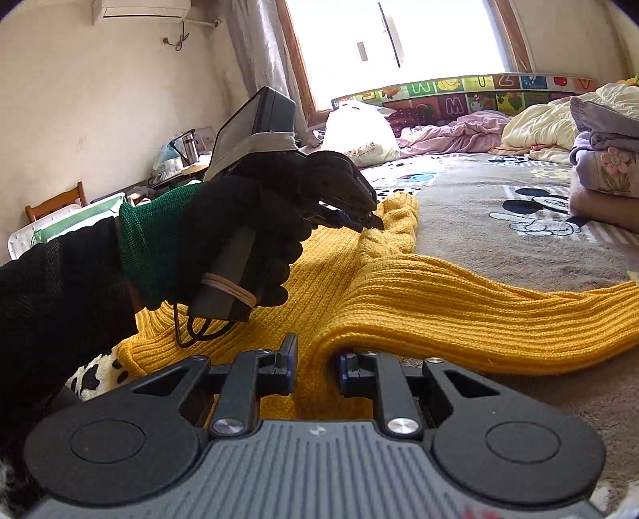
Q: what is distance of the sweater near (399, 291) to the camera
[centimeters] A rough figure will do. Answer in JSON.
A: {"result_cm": 14}
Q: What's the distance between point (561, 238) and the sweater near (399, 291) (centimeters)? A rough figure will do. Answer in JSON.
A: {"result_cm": 26}
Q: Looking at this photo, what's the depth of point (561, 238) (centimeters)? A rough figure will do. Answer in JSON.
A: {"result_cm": 25}
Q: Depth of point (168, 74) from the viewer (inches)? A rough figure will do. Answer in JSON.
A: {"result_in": 65}
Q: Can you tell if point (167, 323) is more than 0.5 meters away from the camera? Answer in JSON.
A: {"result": false}
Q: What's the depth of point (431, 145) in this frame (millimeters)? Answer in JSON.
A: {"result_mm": 1136}
